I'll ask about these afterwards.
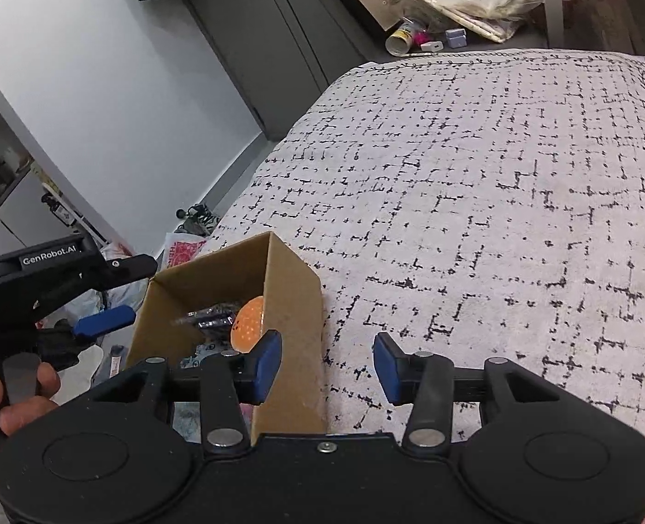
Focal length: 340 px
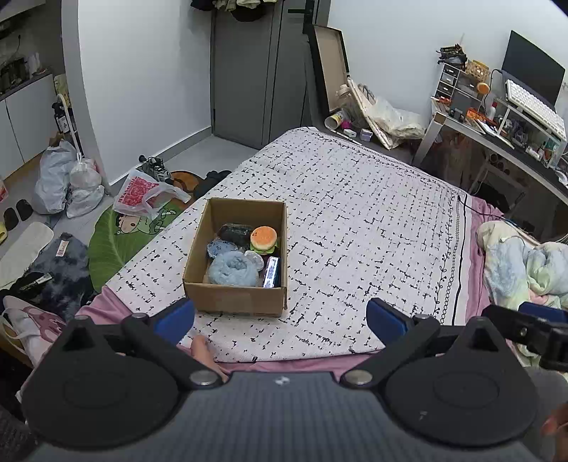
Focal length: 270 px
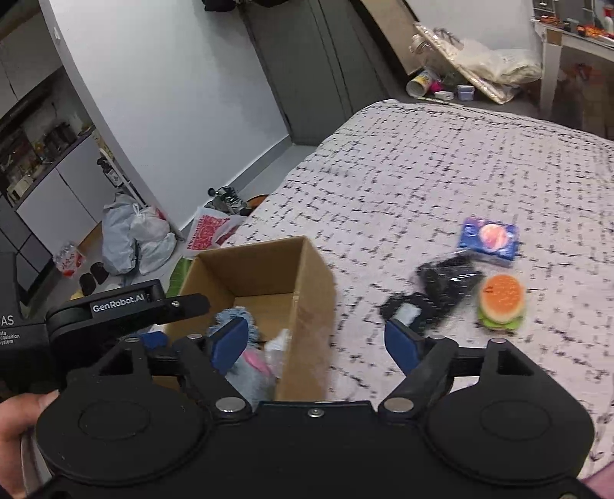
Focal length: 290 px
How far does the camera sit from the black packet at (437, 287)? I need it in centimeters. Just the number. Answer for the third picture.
27.9
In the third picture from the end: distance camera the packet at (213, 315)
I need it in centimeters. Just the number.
30.1
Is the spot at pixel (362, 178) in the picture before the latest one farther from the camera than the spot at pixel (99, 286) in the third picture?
no
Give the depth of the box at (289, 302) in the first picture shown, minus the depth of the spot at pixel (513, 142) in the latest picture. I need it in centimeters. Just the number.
-16.8
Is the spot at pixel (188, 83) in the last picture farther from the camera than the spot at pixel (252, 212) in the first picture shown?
yes
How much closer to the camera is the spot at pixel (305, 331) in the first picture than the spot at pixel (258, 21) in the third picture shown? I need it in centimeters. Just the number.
87.6
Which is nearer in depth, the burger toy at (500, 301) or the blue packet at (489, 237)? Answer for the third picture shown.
burger toy
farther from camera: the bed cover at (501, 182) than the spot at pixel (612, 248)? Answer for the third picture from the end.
yes
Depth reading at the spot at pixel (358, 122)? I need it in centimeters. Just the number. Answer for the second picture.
105.4
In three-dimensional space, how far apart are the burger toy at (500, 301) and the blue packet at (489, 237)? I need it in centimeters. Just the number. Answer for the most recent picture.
9.1
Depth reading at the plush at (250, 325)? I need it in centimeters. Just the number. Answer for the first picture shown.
26.4
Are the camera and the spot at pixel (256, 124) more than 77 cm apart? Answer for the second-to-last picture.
yes
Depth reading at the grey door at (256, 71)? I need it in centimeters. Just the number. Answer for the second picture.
139.9
